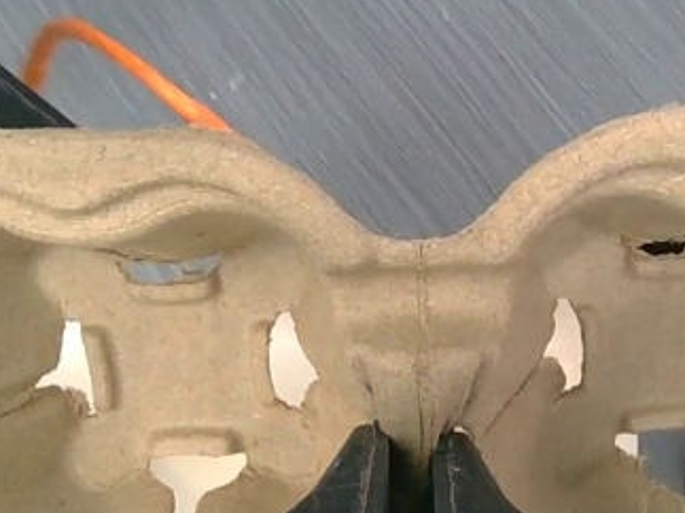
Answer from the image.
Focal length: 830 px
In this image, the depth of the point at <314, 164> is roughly 21.3 in.
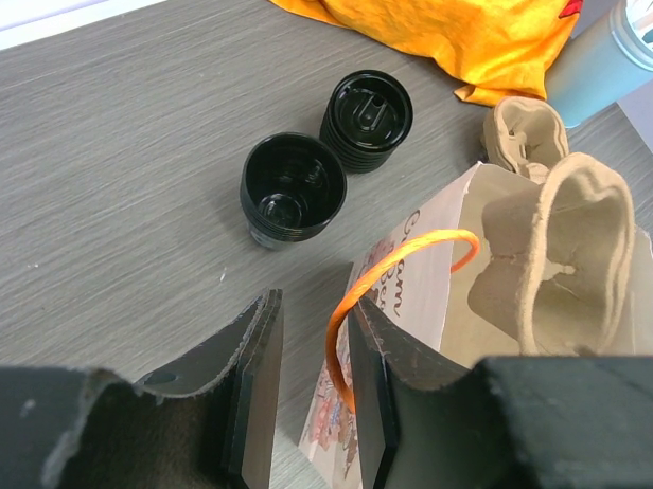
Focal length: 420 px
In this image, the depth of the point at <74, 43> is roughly 18.0 in.
